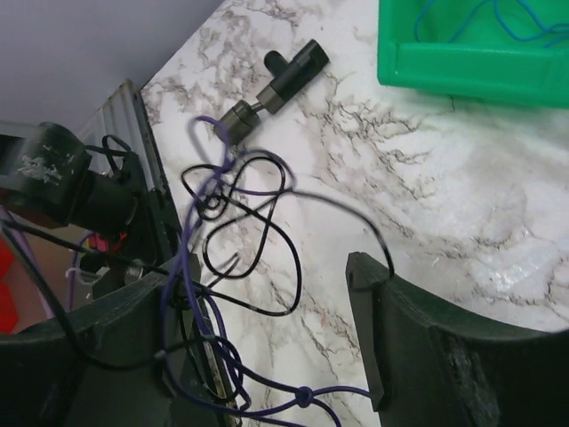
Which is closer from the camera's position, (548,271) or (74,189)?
(548,271)

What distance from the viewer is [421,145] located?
9.80 inches

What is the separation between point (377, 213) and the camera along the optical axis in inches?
9.76

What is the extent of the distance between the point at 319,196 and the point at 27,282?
48.4 cm

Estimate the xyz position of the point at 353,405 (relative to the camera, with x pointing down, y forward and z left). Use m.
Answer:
(0.115, 0.210, -0.040)

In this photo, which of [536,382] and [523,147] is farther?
[523,147]

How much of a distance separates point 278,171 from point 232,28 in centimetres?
26.1

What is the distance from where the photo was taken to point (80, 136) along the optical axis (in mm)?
608

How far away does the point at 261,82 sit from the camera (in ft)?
1.25

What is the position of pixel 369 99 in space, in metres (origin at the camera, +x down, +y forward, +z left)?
(-0.097, 0.290, -0.069)

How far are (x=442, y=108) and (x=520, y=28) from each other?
7.1 cm

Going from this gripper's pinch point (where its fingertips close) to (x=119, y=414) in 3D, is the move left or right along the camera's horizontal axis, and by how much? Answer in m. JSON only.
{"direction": "left", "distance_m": 0.032}

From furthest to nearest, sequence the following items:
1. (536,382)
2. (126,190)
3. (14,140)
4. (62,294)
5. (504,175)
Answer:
(62,294) → (126,190) → (14,140) → (504,175) → (536,382)

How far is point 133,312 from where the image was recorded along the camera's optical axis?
0.280ft

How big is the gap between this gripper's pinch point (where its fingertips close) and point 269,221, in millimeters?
142

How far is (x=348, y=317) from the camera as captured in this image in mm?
232

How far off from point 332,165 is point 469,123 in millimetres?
103

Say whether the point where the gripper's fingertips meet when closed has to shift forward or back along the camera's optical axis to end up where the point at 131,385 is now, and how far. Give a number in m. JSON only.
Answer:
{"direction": "back", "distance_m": 0.066}

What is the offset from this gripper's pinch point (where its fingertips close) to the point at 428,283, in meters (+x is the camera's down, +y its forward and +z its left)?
(0.022, 0.063, -0.093)

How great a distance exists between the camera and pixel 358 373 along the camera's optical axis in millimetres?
215

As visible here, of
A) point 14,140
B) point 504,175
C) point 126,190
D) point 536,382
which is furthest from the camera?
point 126,190

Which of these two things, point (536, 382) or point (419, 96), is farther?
point (419, 96)

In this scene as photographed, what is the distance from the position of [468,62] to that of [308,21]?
0.22 meters

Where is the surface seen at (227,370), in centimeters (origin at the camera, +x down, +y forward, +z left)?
(12.0, 26.9, 4.6)

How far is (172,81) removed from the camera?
49.5cm

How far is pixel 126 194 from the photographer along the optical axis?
39.5cm

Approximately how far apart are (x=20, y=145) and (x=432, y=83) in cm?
34.0
